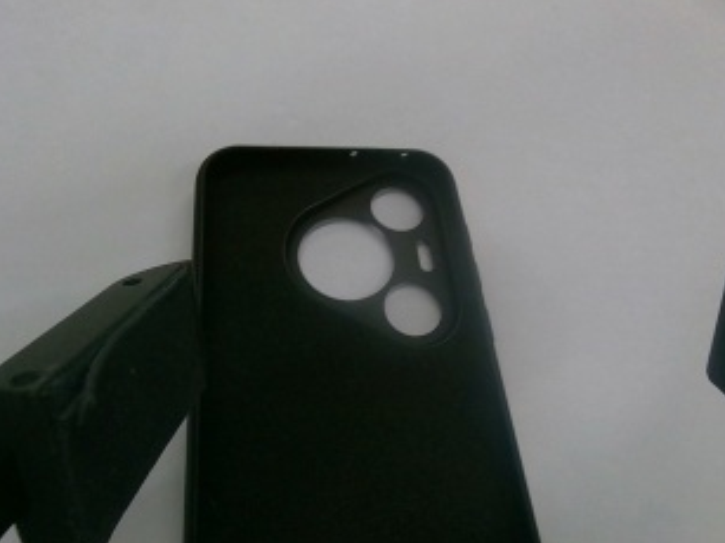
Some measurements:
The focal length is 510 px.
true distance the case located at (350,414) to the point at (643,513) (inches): 3
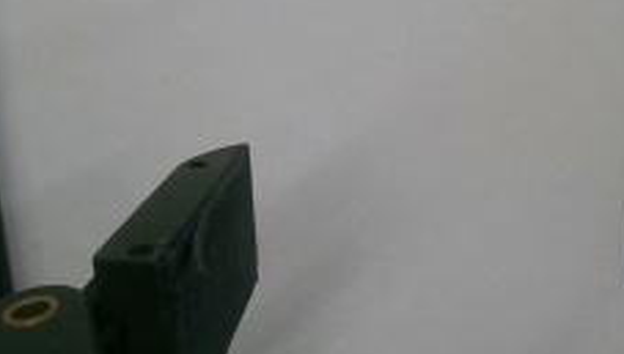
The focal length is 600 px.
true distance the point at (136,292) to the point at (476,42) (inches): 7
